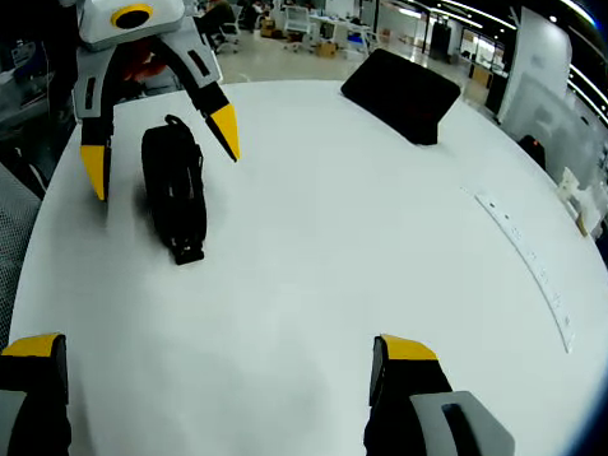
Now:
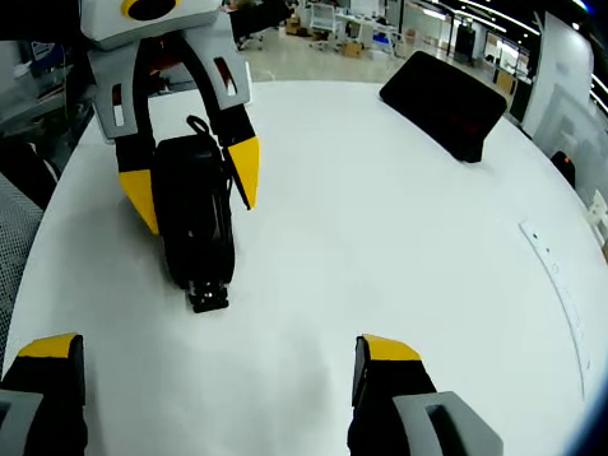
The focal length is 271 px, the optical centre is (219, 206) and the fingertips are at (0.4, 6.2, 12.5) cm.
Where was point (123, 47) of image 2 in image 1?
[107, 49]
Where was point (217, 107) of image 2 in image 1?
[196, 86]
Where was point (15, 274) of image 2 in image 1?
[15, 265]
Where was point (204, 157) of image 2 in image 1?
[181, 137]
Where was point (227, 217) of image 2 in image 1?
[199, 185]
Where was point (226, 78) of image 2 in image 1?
[200, 65]
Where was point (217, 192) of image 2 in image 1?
[191, 167]
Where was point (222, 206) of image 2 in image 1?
[195, 176]
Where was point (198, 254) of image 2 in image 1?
[177, 211]
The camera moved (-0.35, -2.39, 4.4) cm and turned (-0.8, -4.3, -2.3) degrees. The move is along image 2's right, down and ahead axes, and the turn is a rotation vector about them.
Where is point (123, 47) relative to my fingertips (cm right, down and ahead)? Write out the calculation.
Same point in image 1: (107, 49)
Lens distortion: too large to triangulate
Depth ≈ 14.1 cm
Right of the camera ≈ -6.0 cm
Down from the camera ≈ -9.9 cm
From the fingertips = (right, down, depth) - fingertips = (-6.0, -9.9, 14.1) - (0.4, 6.2, 12.5) = (-6.4, -16.1, 1.6) cm
Between the fingers? no
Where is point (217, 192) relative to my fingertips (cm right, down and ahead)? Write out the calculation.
Same point in image 1: (191, 167)
Lens distortion: small
Without the rotation = (191, 167) rotated by (0.8, 4.3, 2.3) degrees = (213, 163)
Parallax in y = 163 - 192 = -29 px
Pixels from centre = 163 - 206 = -43 px
Depth = (focal length · move down - pixels from centre · move ahead) / parallax = (271 · (-2.39) - (-43) · 4.4) / (-29) = (-647.69 - (-189.2)) / (-29) = -458.49 / (-29) = 15.8 cm
Right of the camera = (x - centre x) · depth / focal length = (217 - 219) · 15.8 / 271 = -0.1 cm
Down from the camera = (y - centre y) · depth / focal length = (192 - 206) · 15.8 / 271 = -0.8 cm
From the fingertips = (right, down, depth) - fingertips = (-0.1, -0.8, 15.8) - (0.4, 6.2, 12.5) = (-0.5, -7.0, 3.3) cm
Between the fingers? no
